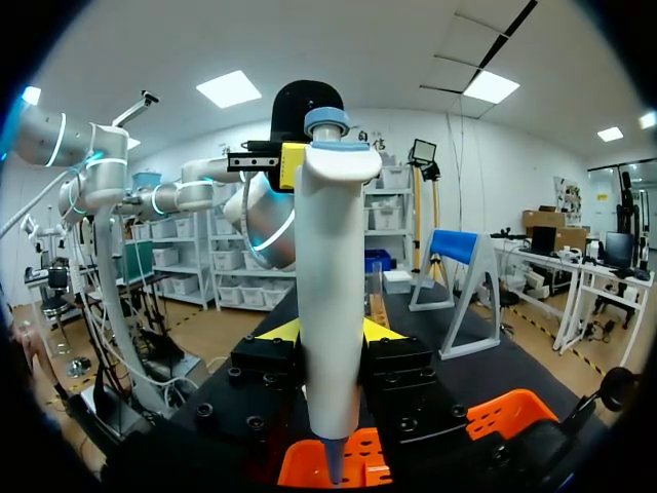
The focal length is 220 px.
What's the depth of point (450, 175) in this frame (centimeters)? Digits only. 252.0
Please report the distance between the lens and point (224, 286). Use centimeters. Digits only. 249.6
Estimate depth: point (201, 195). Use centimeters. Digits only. 65.9
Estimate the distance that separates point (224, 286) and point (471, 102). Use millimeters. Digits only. 4086
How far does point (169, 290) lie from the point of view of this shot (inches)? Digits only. 100.0
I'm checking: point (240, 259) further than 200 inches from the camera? Nope.
